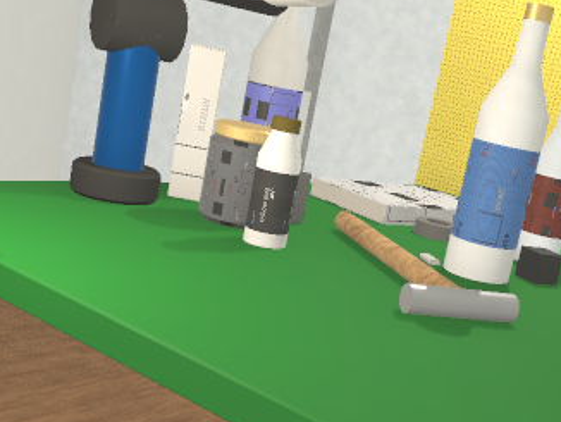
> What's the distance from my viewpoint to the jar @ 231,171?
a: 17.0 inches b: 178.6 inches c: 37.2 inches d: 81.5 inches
c
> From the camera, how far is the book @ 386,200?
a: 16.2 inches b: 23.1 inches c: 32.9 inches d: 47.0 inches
d
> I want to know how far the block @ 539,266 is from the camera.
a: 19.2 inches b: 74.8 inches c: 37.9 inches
c
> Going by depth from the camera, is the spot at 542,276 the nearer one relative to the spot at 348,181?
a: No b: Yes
b
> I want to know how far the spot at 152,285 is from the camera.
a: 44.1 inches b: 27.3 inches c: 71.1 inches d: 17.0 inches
b
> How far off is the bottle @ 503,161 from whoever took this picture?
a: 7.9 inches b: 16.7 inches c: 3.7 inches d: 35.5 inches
d
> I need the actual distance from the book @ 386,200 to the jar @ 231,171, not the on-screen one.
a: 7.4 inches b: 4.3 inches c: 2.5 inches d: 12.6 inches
d
